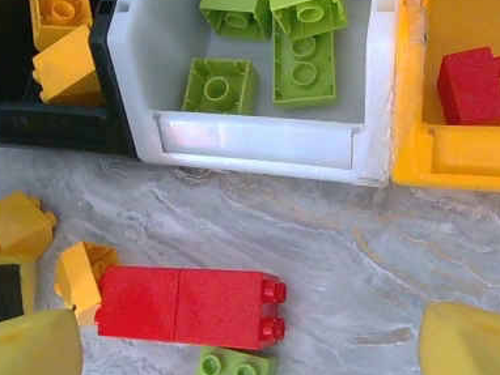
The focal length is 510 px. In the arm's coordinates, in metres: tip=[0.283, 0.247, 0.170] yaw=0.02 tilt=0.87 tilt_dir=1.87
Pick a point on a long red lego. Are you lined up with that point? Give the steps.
Long red lego: pixel (191, 306)
Spot straight below the gripper: (357, 336)
Offset right in the picture ≈ -0.066 m
Offset up in the picture ≈ 0.014 m
Picture right, in the arm's axes = (cos(yaw), sin(yaw)) = (cos(0.02), sin(0.02)) = (1.000, 0.020)
Picture up, in the arm's axes = (-sin(yaw), cos(yaw)) = (-0.020, 1.000)
Move = offset right × picture right + offset up × picture up = -0.066 × (1.000, 0.020) + 0.014 × (-0.020, 1.000) = (-0.066, 0.013) m
New position = tip + move = (0.283, 0.247) + (-0.066, 0.013) = (0.217, 0.260) m
Length of the move = √((-0.066)² + 0.013²) = 0.067 m
Lined up (within 0.02 m)? 0.067 ≥ 0.02, so no
